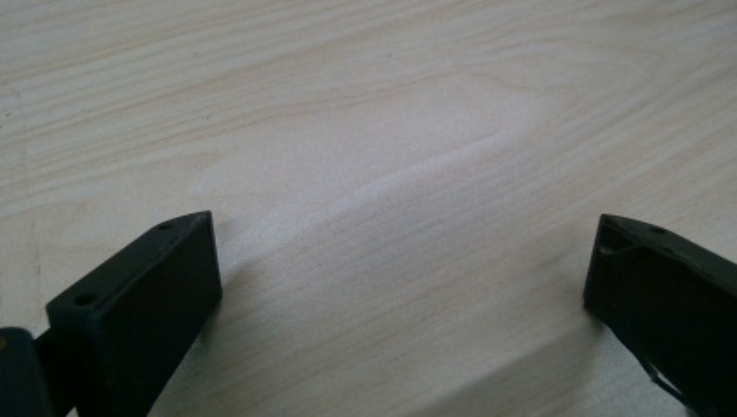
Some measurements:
From the lens, the surface at (x=543, y=238) is about 10.9 cm away.
Of the surface at (x=136, y=360) and the surface at (x=127, y=152), the one nearer the lens is the surface at (x=136, y=360).
Measured in 3D, the distance from the surface at (x=458, y=204) to the surface at (x=136, y=360) is 8.7 cm.
The depth of the surface at (x=92, y=252) is 10.8 cm.
Judging by eye, the surface at (x=458, y=204) is 11.3 cm from the camera.
Measured from the camera, the surface at (x=623, y=160) is 11.9 cm away.
